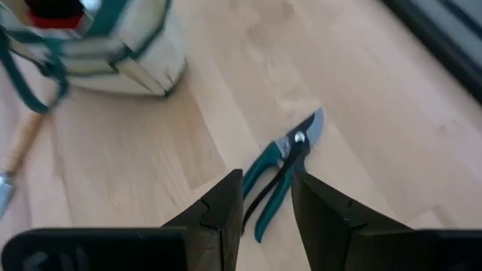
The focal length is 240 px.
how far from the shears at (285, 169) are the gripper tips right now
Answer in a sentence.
The shears at (285, 169) are 0.161 meters away.
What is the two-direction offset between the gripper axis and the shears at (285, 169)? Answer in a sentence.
Move the gripper 0.036 meters right and 0.071 meters down.
